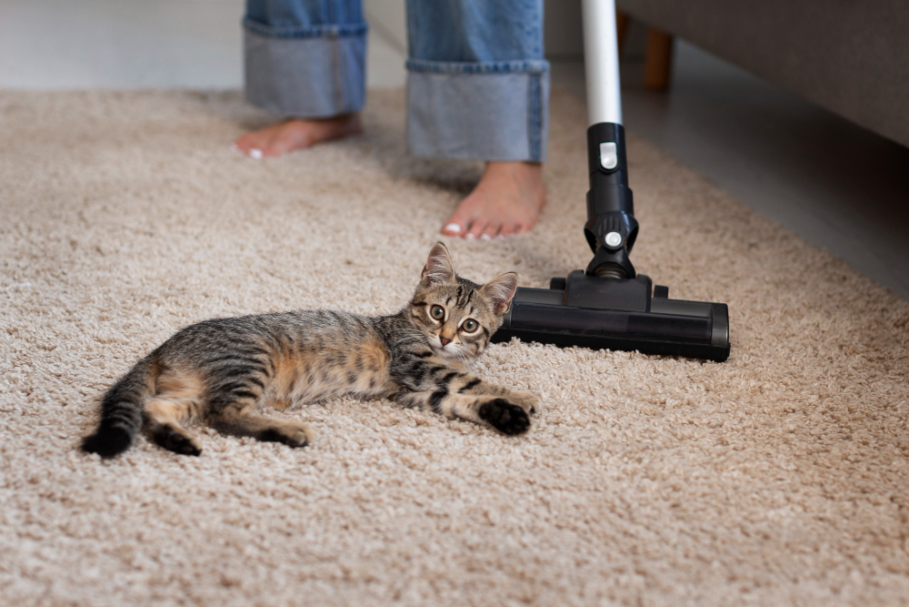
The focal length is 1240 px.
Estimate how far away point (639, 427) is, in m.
1.175
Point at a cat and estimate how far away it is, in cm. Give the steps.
Position in the image: (318, 366)
Opposite edges: (104, 406), (493, 333)
Apparent span = sqrt((493 - 104)^2 + (406 - 333)^2) = 396 px
True span ≈ 38.4 cm
Distance from the camera = focal length * true span / apparent span = 1240 * 38.4 / 396 = 120.2 cm
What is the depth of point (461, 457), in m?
1.124
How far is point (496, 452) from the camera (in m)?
1.132
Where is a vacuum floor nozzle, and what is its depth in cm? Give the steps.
Position in the image: (616, 318)
Opposite edges: (511, 307), (727, 328)
Apparent span = sqrt((727 - 511)^2 + (328 - 307)^2) = 217 px
True span ≈ 23.1 cm
Distance from the camera = focal length * true span / apparent span = 1240 * 23.1 / 217 = 132.0 cm
